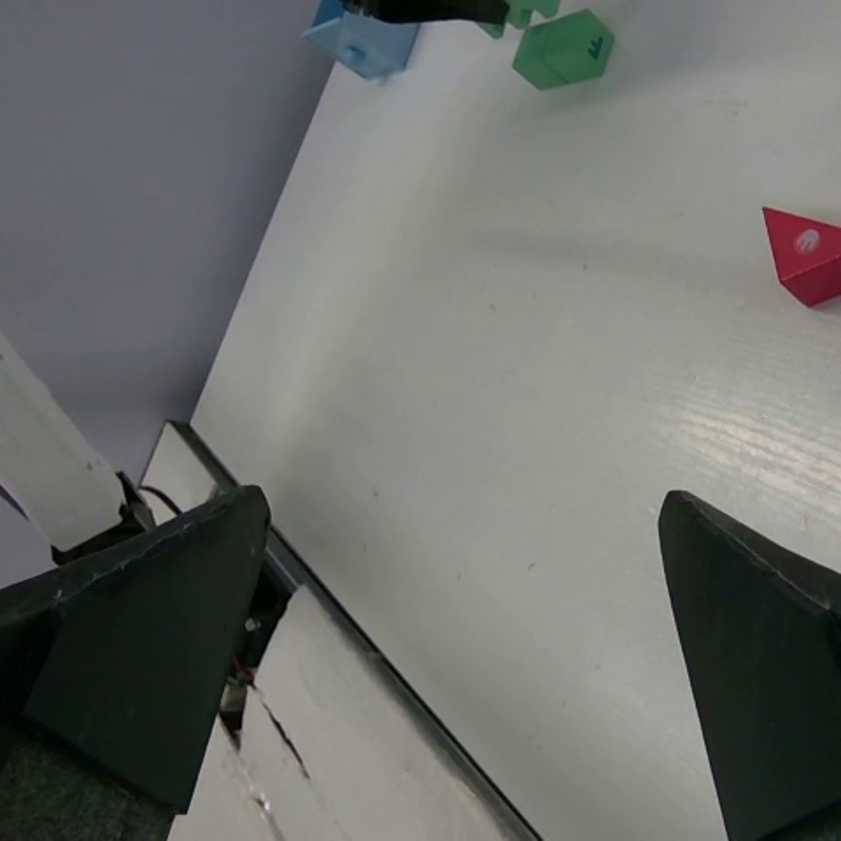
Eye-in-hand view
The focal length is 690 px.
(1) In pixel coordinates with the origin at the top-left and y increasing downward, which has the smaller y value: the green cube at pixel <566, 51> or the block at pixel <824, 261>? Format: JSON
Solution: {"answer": "the green cube"}
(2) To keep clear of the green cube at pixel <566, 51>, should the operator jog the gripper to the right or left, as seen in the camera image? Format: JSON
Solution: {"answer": "left"}
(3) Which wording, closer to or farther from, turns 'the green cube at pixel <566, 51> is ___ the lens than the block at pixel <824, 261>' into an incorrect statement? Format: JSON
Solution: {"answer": "closer to"}
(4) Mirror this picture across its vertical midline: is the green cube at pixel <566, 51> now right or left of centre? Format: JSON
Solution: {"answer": "left"}
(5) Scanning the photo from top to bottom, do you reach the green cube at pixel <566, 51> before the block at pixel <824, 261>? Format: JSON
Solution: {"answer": "yes"}
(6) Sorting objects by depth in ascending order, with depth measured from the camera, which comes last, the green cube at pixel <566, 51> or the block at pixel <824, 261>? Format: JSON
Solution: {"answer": "the green cube"}
